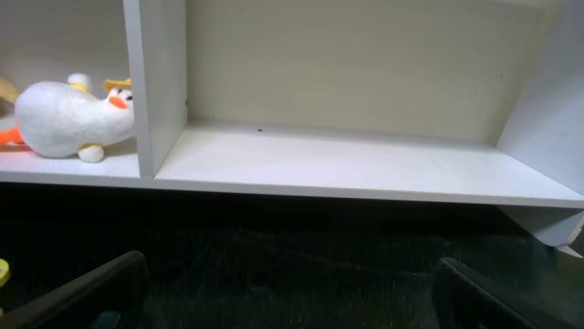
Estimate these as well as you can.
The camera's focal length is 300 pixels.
How far should the hand move laterally to line up with the white goose plush, in m? No need to be exact. Digits only. Positive means right. -0.23
How far ahead, along the approach direction, is the white goose plush from the gripper fingers, in m? No need to be exact. Digits only. 0.18
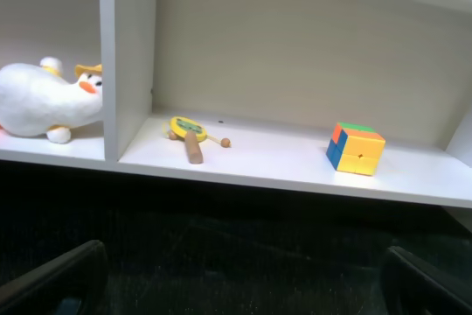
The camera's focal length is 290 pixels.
How far should the hand move laterally to line up with the puzzle cube, in m? No need to be exact. Digits only. Positive means right. 0.12
How far ahead, along the approach direction, is the puzzle cube from the gripper fingers, in m? No need to be exact. Digits only. 0.24
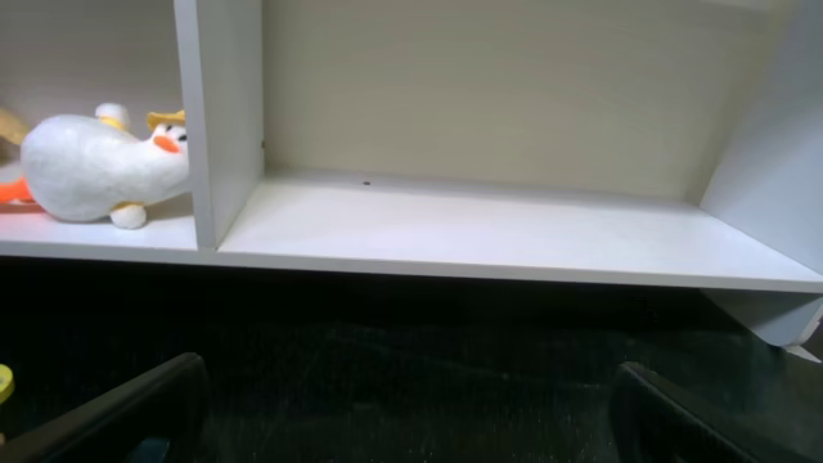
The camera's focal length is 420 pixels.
How far should the hand move laterally to line up with the white goose plush, in m? No need to be exact. Digits only. Positive means right. -0.23
How far ahead, along the approach direction, is the white goose plush from the gripper fingers, in m? No need to be exact. Digits only. 0.18
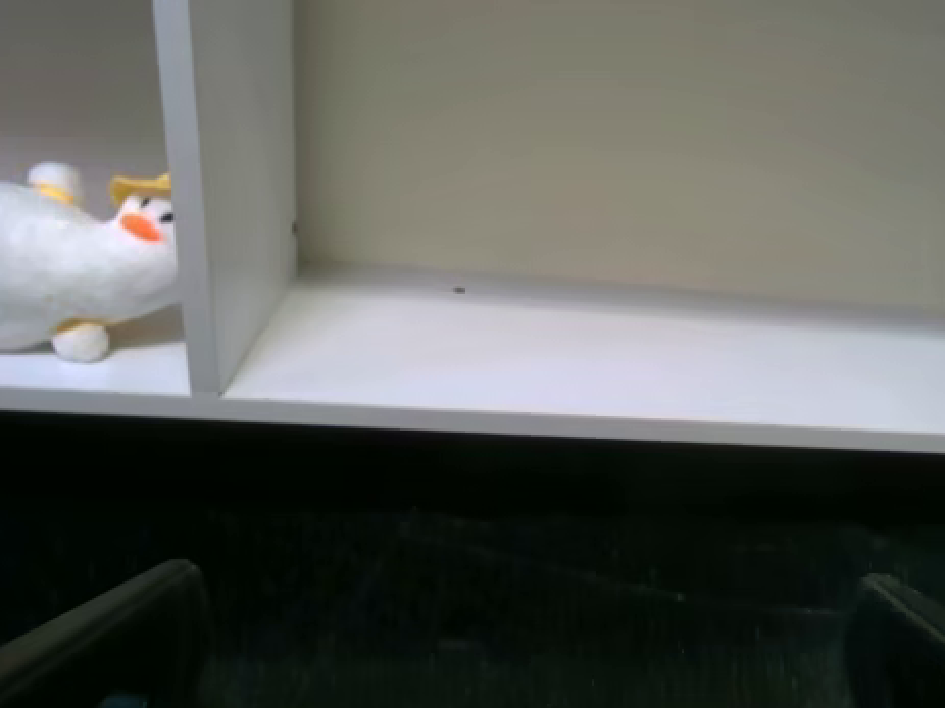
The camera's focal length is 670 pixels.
How far should the hand move laterally to line up with the white goose plush, in m? No need to be exact. Digits only. Positive means right. -0.23
How far ahead, along the approach direction, is the white goose plush from the gripper fingers, in m? No need to be exact. Digits only. 0.18
